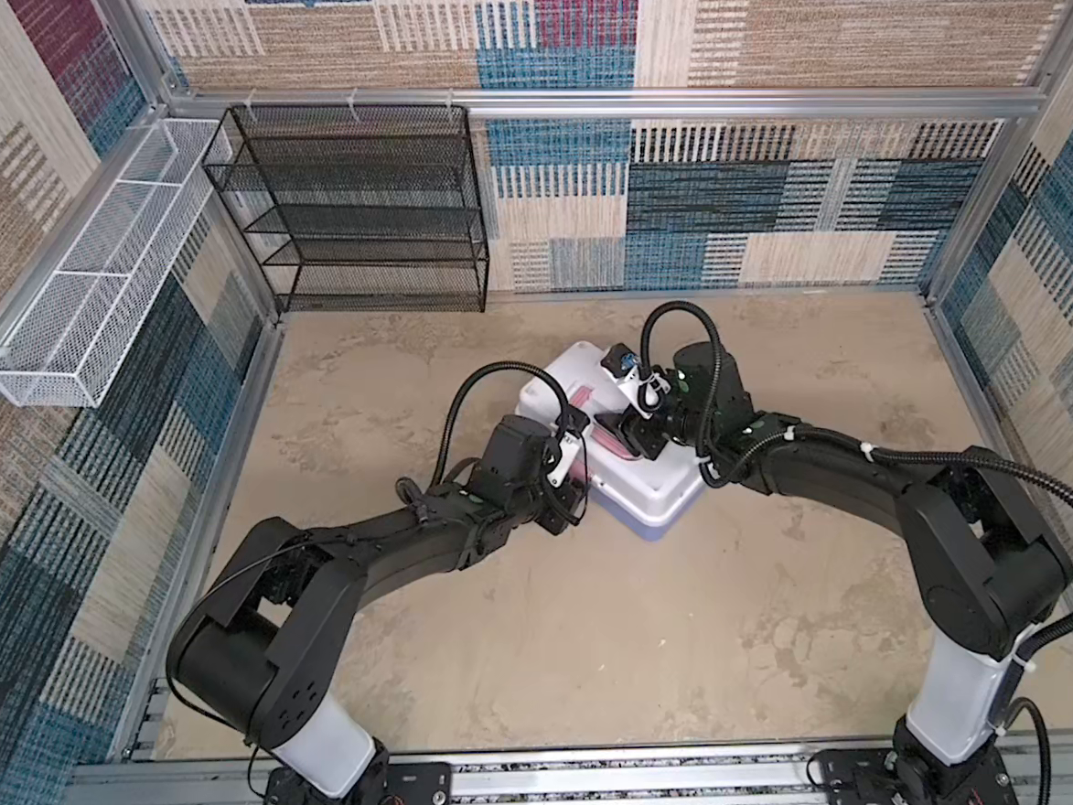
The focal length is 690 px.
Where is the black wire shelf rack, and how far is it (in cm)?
(346, 209), 112.9 cm
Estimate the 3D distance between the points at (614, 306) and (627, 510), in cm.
44.6
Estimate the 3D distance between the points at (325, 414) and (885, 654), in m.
0.854
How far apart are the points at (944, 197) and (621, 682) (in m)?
0.903
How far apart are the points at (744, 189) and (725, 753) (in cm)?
80.1
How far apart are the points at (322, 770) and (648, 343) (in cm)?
51.4
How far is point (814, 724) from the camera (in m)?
0.799
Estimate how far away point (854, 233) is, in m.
1.190
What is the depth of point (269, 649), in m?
0.456
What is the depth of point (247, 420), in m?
1.113
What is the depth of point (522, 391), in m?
0.947
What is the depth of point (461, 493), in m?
0.698
